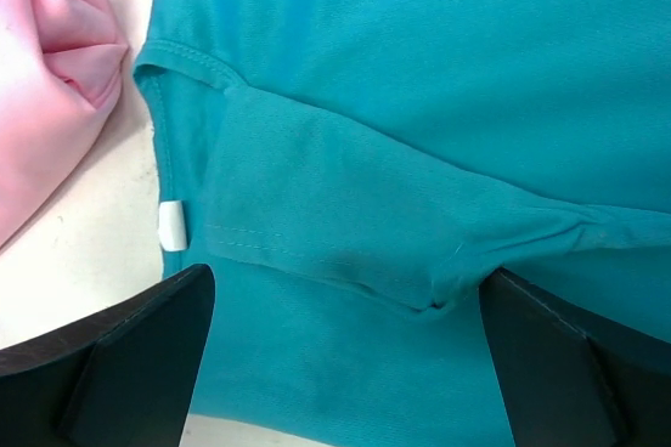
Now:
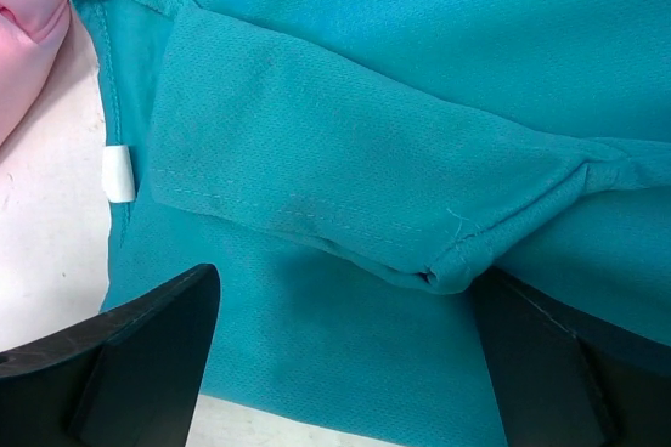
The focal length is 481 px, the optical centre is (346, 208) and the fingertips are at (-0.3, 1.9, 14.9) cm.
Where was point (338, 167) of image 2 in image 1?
[371, 223]
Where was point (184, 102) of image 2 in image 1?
[237, 168]
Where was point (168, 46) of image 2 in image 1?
[224, 120]
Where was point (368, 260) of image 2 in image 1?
[397, 303]
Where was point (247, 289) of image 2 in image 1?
[292, 330]
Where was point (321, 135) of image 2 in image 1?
[356, 196]
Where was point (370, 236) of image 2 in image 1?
[399, 282]
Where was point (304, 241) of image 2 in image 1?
[342, 286]
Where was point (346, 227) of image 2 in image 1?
[378, 274]
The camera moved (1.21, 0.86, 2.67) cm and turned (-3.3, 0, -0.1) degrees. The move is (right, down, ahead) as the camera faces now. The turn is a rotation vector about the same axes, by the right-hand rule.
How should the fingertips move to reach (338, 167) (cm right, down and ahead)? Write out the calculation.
Match in image 1: (371, 223)
Lens distortion: small
Without the rotation = (371, 223) rotated by (3.3, 0, 0.1) degrees = (371, 195)
Parallax in x = 371 - 338 = 33 px
Pixels from centre = 371 - 346 = 25 px
Depth = (focal length * move right - pixels from centre * move ahead) / parallax = (481 * 1.21 - 25 * 2.67) / 33 = (582.01 - 66.75) / 33 = 515.26 / 33 = 15.6 cm
Right of the camera = (x - centre x) * depth / focal length = (338 - 346) * 15.6 / 481 = -0.3 cm
Down from the camera = (y - centre y) * depth / focal length = (167 - 208) * 15.6 / 481 = -1.3 cm
From the fingertips = (right, down, depth) - fingertips = (-0.3, -1.3, 15.6) - (-0.3, 1.9, 14.9) = (0.0, -3.2, 0.7) cm
Between the fingers? no
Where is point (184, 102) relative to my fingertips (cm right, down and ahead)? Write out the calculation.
Match in image 1: (237, 168)
Lens distortion: small
Without the rotation = (237, 168) rotated by (3.3, 0, 0.1) degrees = (236, 140)
Parallax in x = 236 - 184 = 52 px
Pixels from centre = 236 - 346 = -110 px
Depth = (focal length * move right - pixels from centre * move ahead) / parallax = (481 * 1.21 - (-110) * 2.67) / 52 = (582.01 - (-293.7)) / 52 = 875.71 / 52 = 16.8 cm
Right of the camera = (x - centre x) * depth / focal length = (184 - 346) * 16.8 / 481 = -5.7 cm
Down from the camera = (y - centre y) * depth / focal length = (102 - 208) * 16.8 / 481 = -3.7 cm
From the fingertips = (right, down, depth) - fingertips = (-5.7, -3.7, 16.8) - (-0.3, 1.9, 14.9) = (-5.4, -5.6, 1.9) cm
Between the fingers? no
